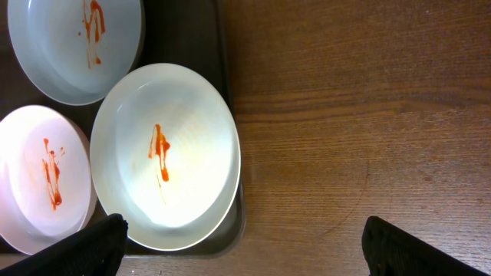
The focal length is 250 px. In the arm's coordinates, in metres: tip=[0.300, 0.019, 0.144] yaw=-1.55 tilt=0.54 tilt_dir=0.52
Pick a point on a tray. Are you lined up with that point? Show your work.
Tray: at (185, 39)
Going straight down, the gripper lands at: (286, 179)
Error right in the picture: about -0.110 m
Error up in the picture: about 0.148 m
Picture right, in the arm's axes = (cos(yaw), sin(yaw)) = (cos(-1.55), sin(-1.55)) = (0.021, -1.000)
Picture up, in the arm's axes = (-sin(yaw), cos(yaw)) = (1.000, 0.021)
Move = error right * picture right + error up * picture up = -0.110 * (0.021, -1.000) + 0.148 * (1.000, 0.021) = (0.146, 0.113) m
Target = tip + move = (0.300, 0.019) + (0.146, 0.113) = (0.446, 0.132) m
Distance to move = sqrt(0.146^2 + 0.113^2) = 0.185 m
Lined up (within 0.02 m)? 0.185 >= 0.02, so no
